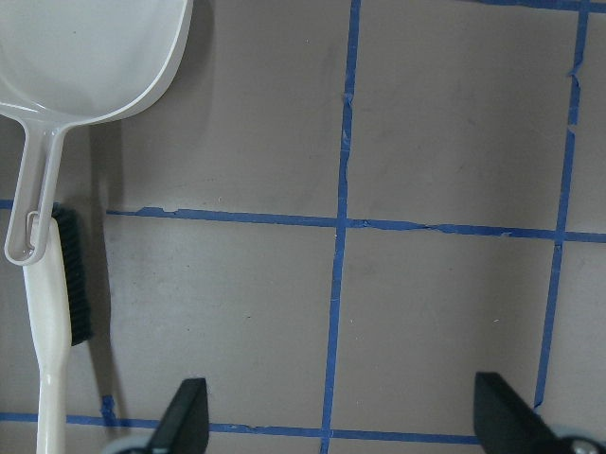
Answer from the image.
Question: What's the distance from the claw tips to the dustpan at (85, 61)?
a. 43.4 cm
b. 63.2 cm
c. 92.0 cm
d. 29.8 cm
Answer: a.

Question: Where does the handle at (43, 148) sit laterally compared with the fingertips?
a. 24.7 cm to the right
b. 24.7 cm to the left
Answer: b.

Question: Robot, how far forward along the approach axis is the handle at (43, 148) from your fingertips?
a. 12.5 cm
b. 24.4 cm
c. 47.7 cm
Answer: b.

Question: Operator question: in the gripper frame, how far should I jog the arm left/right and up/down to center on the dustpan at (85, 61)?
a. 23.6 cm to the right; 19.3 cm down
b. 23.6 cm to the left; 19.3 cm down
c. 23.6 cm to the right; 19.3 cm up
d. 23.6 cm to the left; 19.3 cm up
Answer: d.

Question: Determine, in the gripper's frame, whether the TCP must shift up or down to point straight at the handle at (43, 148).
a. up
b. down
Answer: a.

